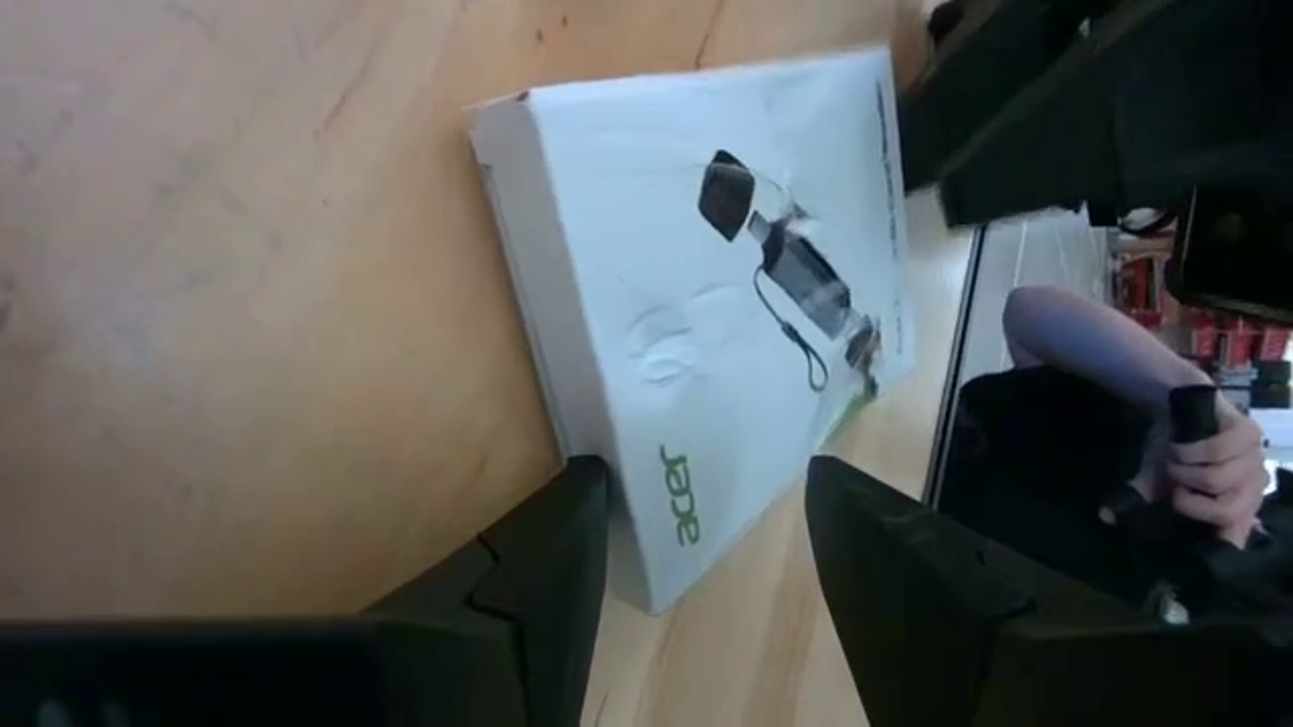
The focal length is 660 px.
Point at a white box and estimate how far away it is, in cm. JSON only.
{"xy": [698, 188], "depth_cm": 9.7}
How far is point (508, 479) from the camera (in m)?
0.091
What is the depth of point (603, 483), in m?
0.093
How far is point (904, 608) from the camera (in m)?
0.074
